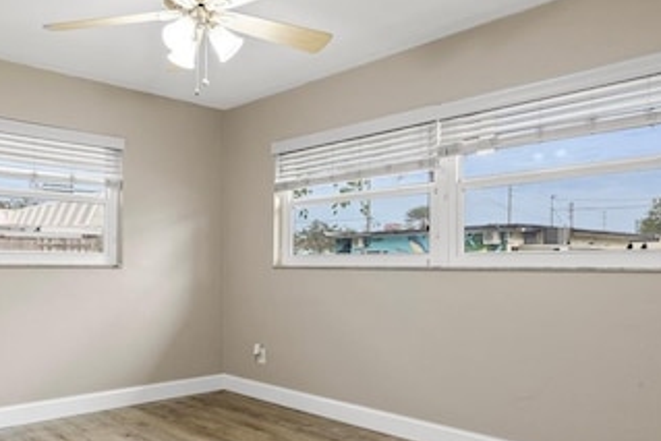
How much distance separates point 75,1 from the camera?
2.87 meters

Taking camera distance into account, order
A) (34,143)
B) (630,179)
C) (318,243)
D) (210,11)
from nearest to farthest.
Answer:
1. (210,11)
2. (630,179)
3. (34,143)
4. (318,243)

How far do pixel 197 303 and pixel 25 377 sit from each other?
1.57 metres

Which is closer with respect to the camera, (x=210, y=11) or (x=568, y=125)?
(x=210, y=11)

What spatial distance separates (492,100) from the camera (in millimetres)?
3557

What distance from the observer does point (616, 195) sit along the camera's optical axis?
3.22m

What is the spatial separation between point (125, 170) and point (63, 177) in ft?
1.63

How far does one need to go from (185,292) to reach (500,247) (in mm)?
2432

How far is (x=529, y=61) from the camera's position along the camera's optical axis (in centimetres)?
345

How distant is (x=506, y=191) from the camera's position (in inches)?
140

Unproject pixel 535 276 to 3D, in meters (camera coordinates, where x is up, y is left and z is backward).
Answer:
(-0.31, -1.03, -3.36)

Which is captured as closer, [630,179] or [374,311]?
[630,179]

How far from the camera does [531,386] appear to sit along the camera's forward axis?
3.29 meters

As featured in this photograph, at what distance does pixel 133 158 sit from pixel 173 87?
2.00ft

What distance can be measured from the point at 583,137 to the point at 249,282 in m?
2.57

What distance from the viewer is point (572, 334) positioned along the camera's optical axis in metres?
3.21

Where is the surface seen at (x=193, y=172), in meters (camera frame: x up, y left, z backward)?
(0.39, 1.17, -4.79)

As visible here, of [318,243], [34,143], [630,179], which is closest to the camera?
[630,179]

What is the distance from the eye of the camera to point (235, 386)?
4.78 m

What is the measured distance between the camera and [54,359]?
146 inches

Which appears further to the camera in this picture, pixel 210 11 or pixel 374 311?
pixel 374 311

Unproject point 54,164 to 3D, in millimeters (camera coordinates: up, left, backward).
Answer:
(401, 1953, -3861)

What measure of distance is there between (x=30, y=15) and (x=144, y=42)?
0.68 metres
